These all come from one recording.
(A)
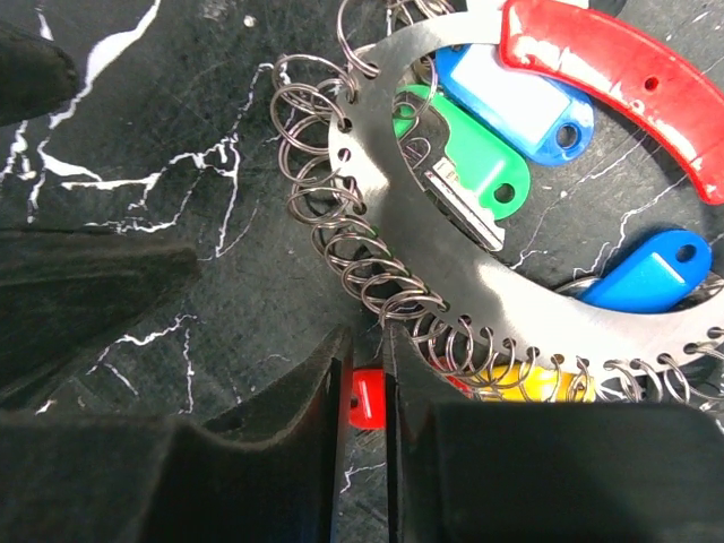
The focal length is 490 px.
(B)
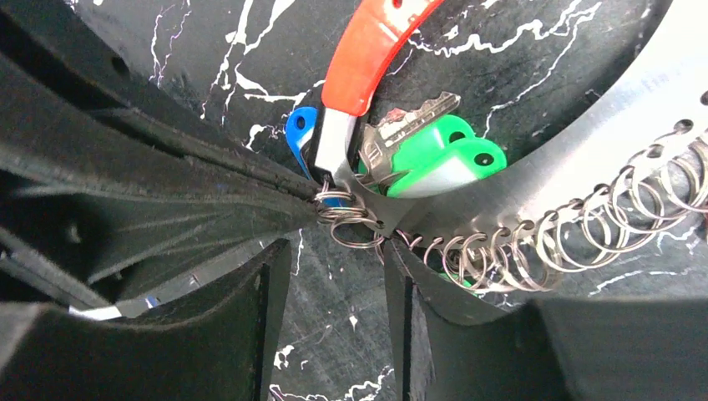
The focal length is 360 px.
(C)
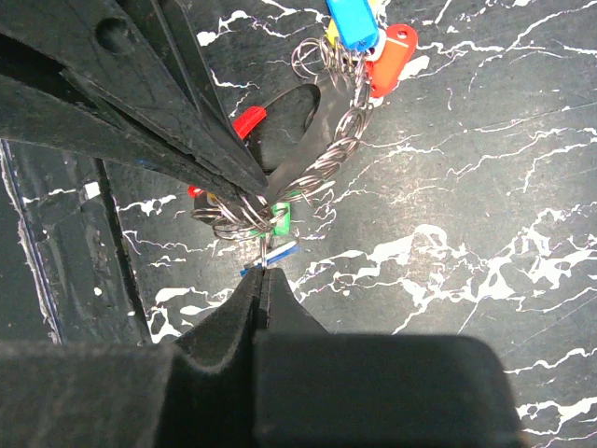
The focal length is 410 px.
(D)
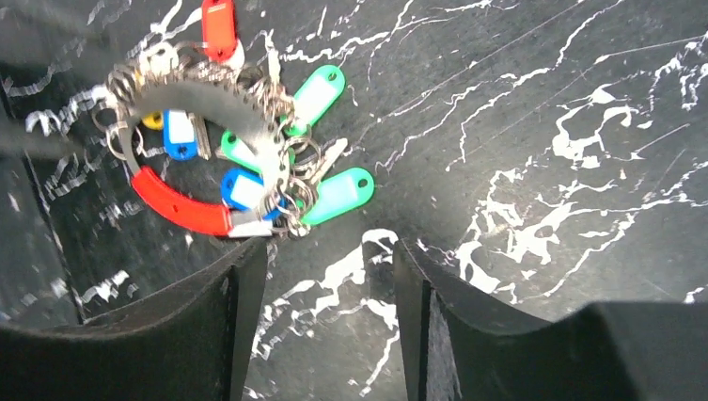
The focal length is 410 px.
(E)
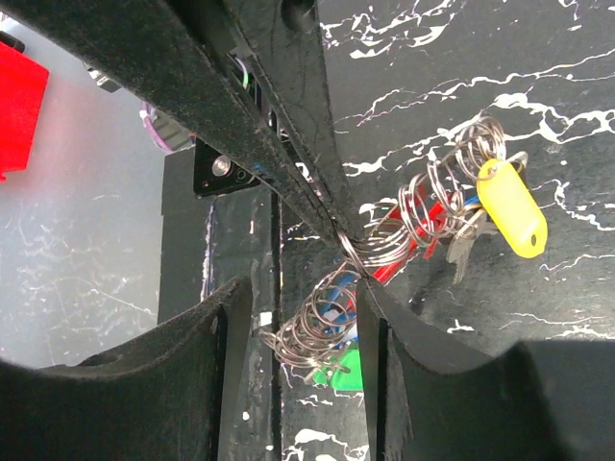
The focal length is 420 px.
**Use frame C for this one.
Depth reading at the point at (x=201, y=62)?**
149 millimeters.

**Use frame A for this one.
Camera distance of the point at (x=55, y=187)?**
174 millimeters.

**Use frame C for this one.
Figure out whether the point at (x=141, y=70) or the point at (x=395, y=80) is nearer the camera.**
The point at (x=141, y=70).

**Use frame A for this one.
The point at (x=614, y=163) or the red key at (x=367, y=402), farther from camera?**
The red key at (x=367, y=402).

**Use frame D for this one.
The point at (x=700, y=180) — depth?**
192 millimeters.

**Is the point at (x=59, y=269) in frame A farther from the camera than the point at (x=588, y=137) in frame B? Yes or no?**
No.

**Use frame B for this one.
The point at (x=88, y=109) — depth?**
88 millimeters.

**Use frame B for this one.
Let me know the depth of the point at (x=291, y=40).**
155 millimeters.

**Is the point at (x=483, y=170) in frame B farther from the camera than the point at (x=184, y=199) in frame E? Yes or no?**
No.

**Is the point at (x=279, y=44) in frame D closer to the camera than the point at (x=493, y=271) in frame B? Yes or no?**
No.

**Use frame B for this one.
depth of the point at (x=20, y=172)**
64 millimeters.

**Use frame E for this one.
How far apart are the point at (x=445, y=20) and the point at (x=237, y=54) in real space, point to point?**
290 millimeters.

